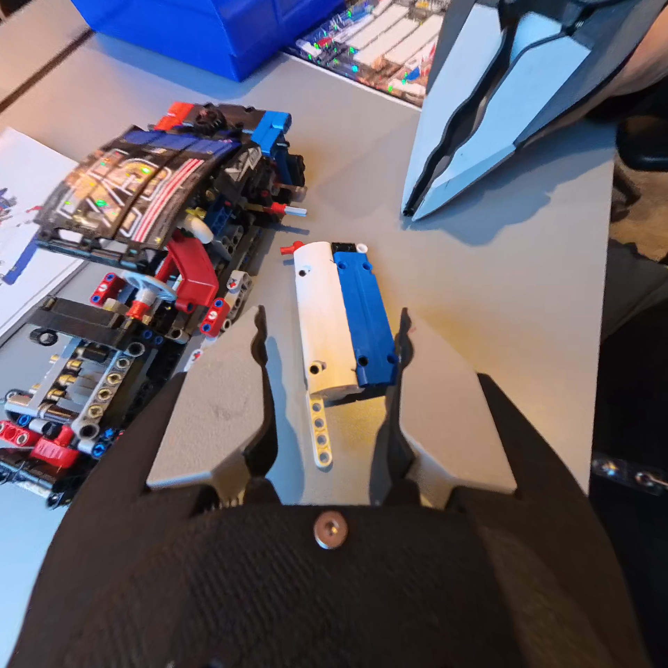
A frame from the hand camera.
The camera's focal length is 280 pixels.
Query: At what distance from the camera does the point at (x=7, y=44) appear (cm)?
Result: Around 36.4 centimetres.
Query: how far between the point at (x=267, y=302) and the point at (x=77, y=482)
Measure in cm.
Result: My estimate is 13.0 centimetres.
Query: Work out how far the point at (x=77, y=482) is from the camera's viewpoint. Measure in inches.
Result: The point at (x=77, y=482) sits about 5.1 inches away.
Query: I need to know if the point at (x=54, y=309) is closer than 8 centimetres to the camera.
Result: No.
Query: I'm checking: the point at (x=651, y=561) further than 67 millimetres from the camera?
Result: Yes.
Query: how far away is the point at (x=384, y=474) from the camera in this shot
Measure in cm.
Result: Looks like 14.2 centimetres.
